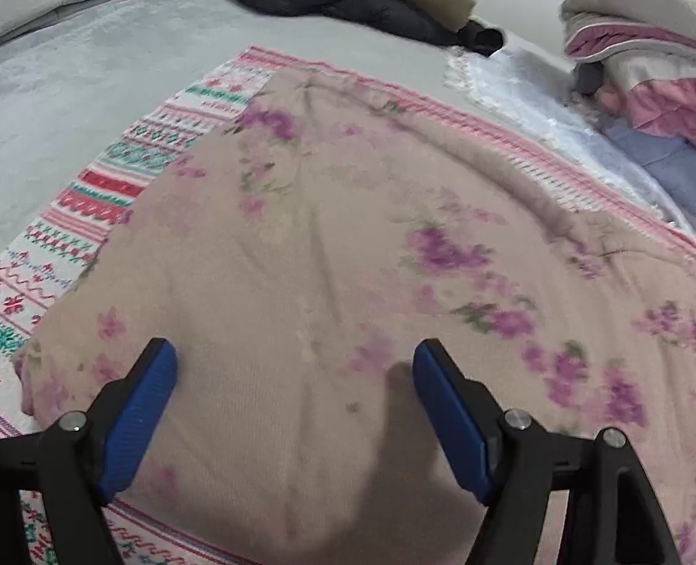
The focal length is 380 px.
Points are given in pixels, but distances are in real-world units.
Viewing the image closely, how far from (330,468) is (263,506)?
0.022m

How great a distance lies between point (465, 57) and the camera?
0.645 meters

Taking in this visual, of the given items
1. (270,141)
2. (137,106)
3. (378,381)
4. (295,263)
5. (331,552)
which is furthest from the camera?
(137,106)

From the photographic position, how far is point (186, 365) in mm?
107

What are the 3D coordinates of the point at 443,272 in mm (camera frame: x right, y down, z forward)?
(41, -4, 159)

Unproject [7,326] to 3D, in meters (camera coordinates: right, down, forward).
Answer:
(-0.194, 0.031, 0.150)

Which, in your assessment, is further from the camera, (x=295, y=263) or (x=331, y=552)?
(x=295, y=263)

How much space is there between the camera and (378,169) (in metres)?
0.195

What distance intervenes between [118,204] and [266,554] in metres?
0.237

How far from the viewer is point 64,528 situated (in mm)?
38

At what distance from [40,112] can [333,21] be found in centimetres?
53.7

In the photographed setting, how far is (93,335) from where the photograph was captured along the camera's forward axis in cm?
10.2

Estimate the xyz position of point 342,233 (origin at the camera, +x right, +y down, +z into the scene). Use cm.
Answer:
(-0.2, -2.0, 15.6)

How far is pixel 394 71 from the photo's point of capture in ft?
1.597

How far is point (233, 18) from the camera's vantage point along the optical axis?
0.494 metres

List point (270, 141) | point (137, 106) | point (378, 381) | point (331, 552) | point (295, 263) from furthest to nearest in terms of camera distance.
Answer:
point (137, 106) → point (270, 141) → point (295, 263) → point (378, 381) → point (331, 552)

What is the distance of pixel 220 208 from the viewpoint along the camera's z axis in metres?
0.145

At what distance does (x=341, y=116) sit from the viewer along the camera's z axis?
0.717 feet

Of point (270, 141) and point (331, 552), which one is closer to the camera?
point (331, 552)

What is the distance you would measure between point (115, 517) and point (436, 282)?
0.554ft

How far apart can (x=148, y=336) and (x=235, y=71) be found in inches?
14.79

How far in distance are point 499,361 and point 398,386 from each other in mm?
46

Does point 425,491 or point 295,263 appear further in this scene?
point 295,263
